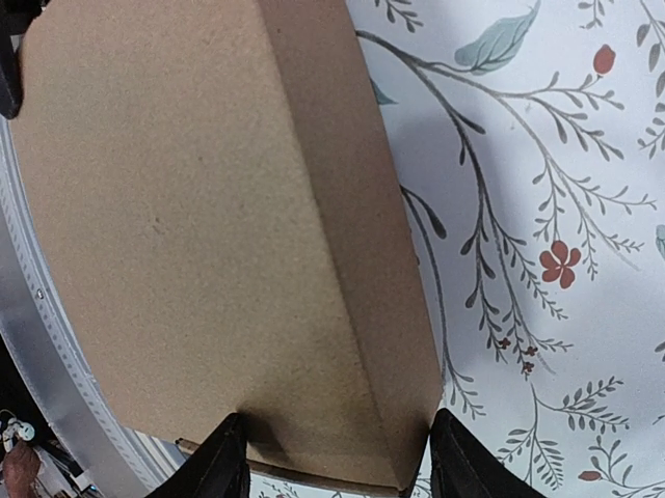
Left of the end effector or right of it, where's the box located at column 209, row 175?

left

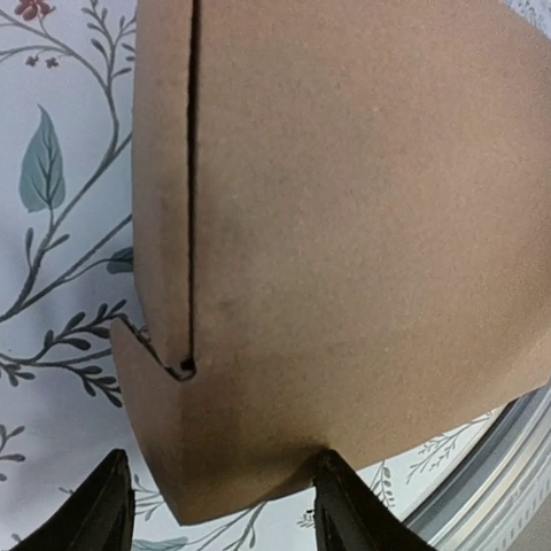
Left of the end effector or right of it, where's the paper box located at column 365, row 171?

right

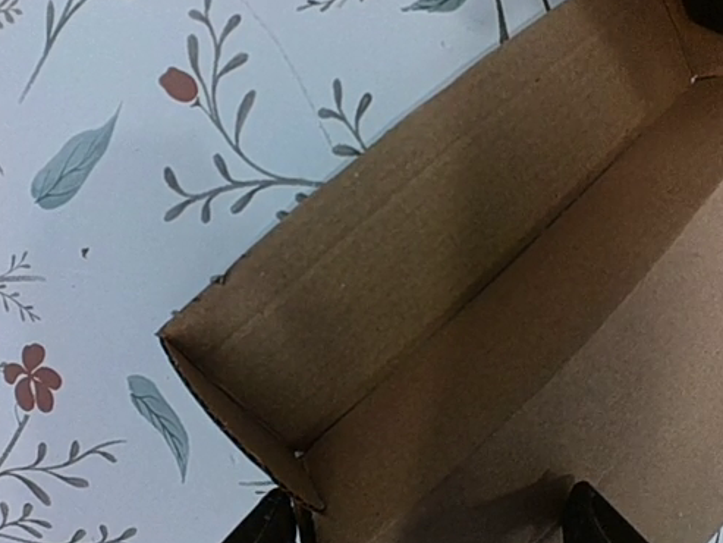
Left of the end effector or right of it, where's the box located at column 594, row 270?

right

